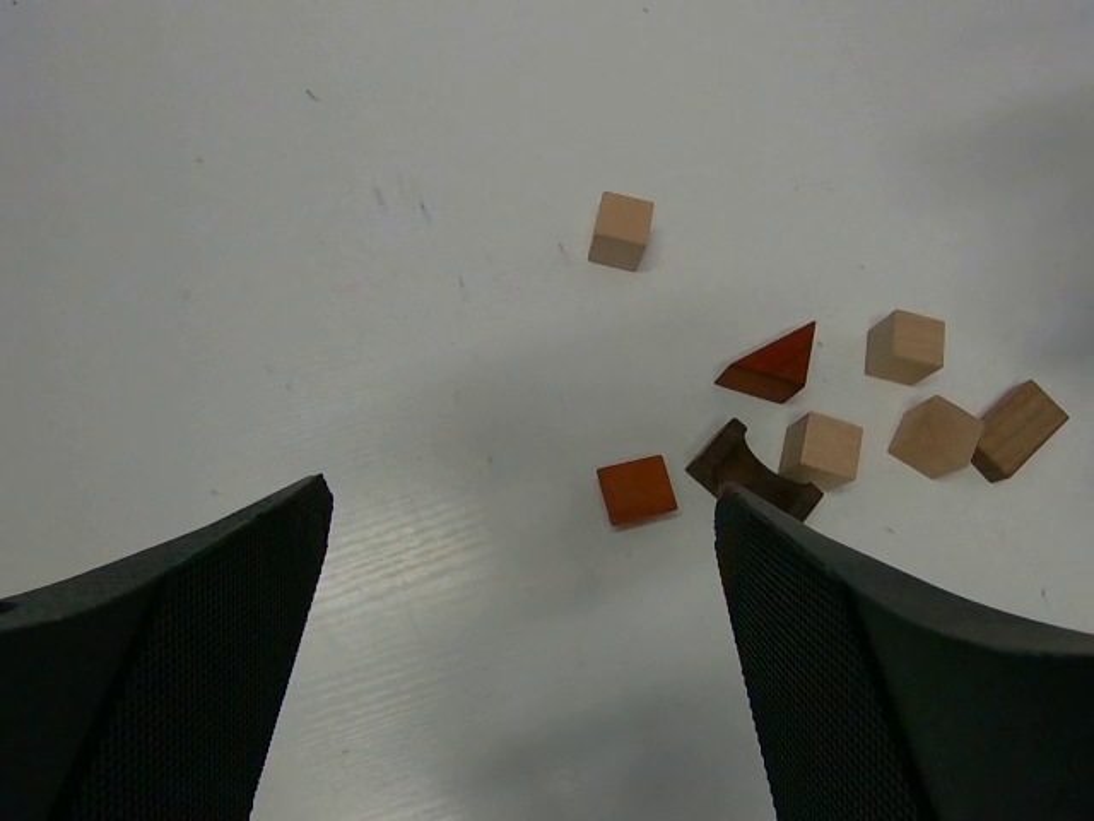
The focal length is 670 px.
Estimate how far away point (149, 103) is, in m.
0.408
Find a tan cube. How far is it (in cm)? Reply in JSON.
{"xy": [621, 235], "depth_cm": 37.3}
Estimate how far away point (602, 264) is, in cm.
40.0
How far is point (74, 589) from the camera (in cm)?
8.7
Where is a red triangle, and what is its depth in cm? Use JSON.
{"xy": [773, 372], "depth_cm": 35.5}
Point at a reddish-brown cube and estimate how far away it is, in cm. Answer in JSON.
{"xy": [636, 488], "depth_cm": 34.2}
